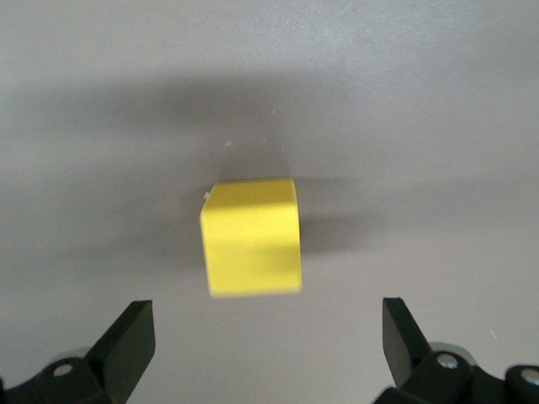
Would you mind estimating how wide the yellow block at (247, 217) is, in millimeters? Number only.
50

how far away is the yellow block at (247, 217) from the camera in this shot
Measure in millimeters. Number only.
204

